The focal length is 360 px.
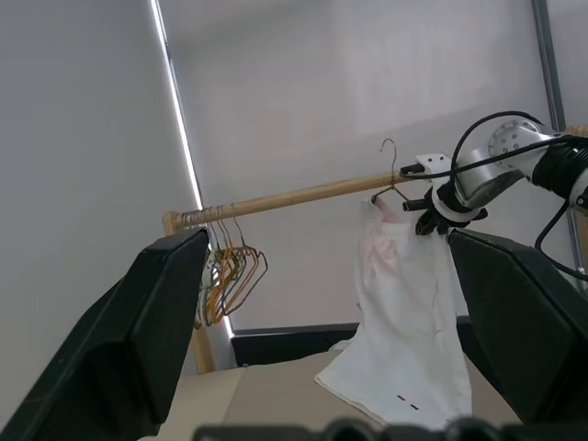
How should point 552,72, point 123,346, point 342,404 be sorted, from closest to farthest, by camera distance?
point 123,346, point 342,404, point 552,72

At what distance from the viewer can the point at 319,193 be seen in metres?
0.762

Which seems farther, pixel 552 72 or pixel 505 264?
pixel 552 72

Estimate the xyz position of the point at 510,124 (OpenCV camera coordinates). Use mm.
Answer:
(252, -111, 410)

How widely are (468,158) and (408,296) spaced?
280mm

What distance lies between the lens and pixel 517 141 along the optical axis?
395mm

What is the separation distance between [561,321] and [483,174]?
417 mm

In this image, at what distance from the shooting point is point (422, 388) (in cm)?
52.5

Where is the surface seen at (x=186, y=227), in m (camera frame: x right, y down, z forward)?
(-0.222, 0.015, 0.758)

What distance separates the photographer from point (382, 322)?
0.653 metres

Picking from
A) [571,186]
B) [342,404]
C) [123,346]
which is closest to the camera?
[123,346]

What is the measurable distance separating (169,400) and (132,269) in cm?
2.9

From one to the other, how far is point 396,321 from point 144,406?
2.037 feet

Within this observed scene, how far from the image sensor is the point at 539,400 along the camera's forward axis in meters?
0.070

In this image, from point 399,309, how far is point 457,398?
0.588 ft

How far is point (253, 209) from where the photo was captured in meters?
0.802

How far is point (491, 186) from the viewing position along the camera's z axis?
0.432 meters

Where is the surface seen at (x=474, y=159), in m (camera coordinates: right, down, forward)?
(0.224, -0.075, 0.438)

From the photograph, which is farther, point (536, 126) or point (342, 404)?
point (342, 404)

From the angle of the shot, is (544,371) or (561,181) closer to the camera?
(544,371)

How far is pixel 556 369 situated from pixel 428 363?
22.23 inches

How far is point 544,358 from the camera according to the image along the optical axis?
0.067m

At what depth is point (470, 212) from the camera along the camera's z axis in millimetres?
490
